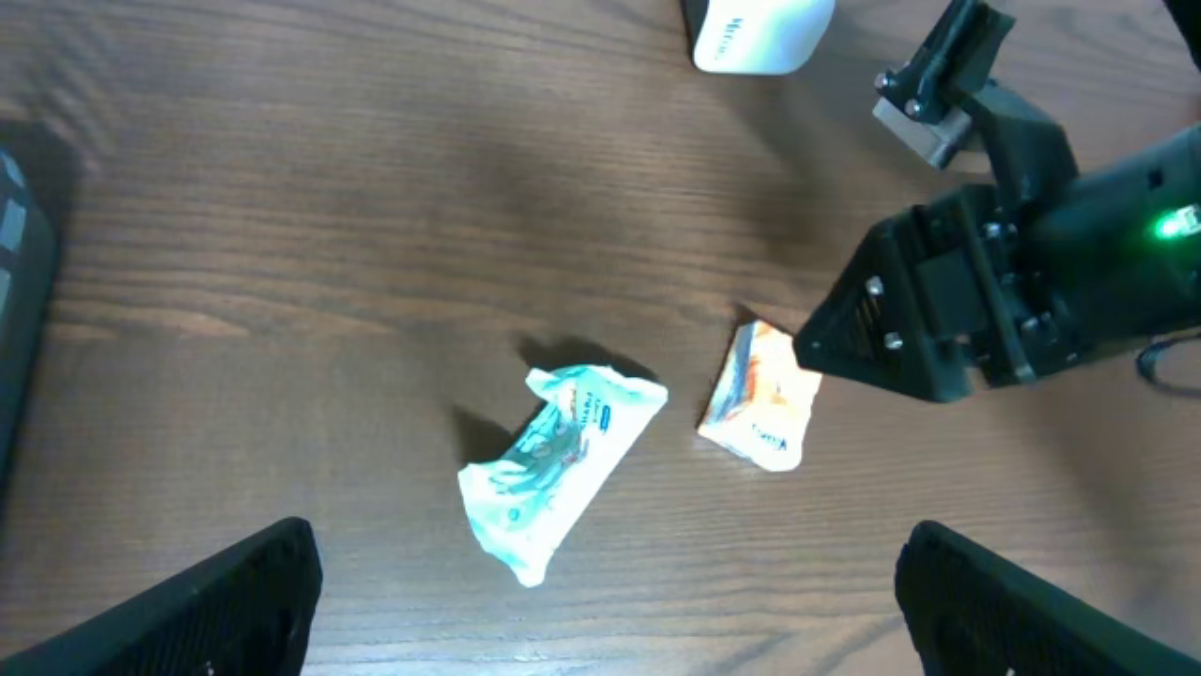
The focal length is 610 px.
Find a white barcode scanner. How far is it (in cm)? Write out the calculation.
Position in the image: (757, 36)
Edge pixels: (691, 37), (819, 37)
Apparent span = 819 - 691 = 128 px
Actual span: about 8.8 cm
Depth = focal length * actual span / apparent span = 610 * 8.8 / 128 = 41.9 cm
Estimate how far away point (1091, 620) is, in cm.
6.4
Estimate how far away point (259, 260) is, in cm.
33.2
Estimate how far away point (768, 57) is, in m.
0.425
